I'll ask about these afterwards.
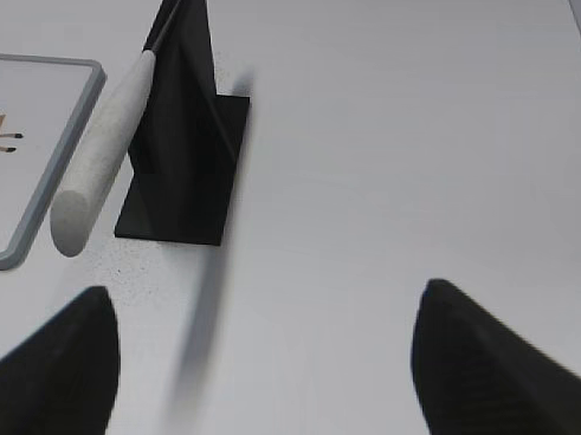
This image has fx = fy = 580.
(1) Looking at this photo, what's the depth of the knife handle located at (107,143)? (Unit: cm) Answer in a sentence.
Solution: The camera is 27.3 cm from the knife handle located at (107,143).
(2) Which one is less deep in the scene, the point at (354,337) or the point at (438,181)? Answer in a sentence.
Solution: The point at (354,337) is nearer the lens.
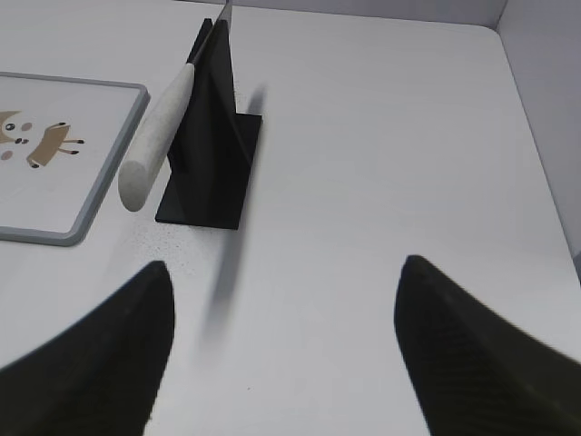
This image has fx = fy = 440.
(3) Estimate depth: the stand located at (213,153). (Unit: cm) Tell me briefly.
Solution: 40.9 cm or so.
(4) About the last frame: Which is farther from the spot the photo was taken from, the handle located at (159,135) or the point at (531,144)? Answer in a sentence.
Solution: I'd go with the point at (531,144).
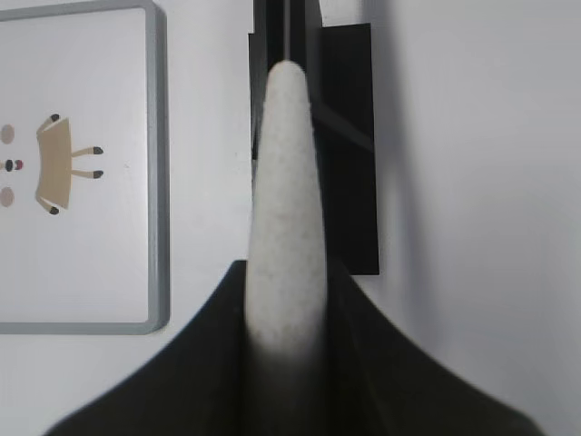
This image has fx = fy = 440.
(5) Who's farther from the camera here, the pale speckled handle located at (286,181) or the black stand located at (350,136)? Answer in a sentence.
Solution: The farther one is the black stand.
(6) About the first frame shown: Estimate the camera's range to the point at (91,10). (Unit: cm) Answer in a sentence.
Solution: The point at (91,10) sits about 57.3 cm away.
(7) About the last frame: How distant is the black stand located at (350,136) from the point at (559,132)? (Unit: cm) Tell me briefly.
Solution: roughly 13.2 cm
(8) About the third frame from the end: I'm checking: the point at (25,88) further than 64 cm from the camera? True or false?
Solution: False.
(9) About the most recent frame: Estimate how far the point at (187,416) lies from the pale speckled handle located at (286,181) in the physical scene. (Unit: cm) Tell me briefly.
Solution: Just about 5.6 cm.
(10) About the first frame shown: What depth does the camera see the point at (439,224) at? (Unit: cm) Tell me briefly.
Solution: Roughly 42.5 cm.
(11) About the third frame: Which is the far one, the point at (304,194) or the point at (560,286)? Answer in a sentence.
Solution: The point at (560,286) is deeper.
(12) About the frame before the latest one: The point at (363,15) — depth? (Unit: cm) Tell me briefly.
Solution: 64.0 cm.
